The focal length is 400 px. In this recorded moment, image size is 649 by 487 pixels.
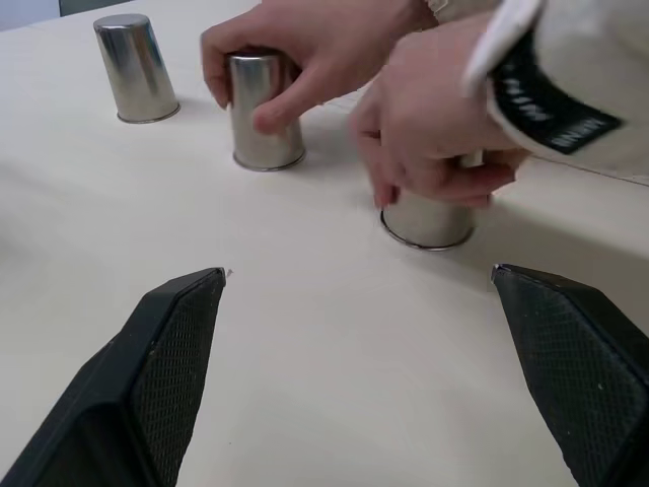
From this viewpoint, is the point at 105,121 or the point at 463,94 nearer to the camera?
the point at 463,94

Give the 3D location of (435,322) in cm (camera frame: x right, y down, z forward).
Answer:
(5.7, 3.8, 19.6)

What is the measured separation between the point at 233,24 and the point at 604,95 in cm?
22.7

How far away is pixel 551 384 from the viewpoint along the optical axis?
0.076 metres

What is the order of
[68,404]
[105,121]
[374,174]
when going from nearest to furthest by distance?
[68,404], [374,174], [105,121]

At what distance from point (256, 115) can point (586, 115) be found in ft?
0.678

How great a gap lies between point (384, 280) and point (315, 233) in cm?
5.5

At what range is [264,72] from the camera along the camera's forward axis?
266mm

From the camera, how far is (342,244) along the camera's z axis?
241mm

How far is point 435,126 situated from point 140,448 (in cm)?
13.6

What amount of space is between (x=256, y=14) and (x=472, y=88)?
0.178 m

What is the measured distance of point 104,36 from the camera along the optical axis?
1.068 ft

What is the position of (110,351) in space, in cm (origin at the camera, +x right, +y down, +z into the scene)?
(-3.4, 1.7, 6.4)

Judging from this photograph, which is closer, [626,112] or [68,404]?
[68,404]

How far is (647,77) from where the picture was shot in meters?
0.091

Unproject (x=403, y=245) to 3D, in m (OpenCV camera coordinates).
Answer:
(0.050, 0.001, 0.239)

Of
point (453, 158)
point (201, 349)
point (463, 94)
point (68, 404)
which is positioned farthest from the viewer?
point (453, 158)

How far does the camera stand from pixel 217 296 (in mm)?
99

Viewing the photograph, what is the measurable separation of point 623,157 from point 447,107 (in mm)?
56

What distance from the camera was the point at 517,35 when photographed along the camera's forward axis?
10.5 centimetres

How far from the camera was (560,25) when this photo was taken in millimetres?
95

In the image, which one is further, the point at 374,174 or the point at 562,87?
the point at 374,174

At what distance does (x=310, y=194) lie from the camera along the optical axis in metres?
0.280
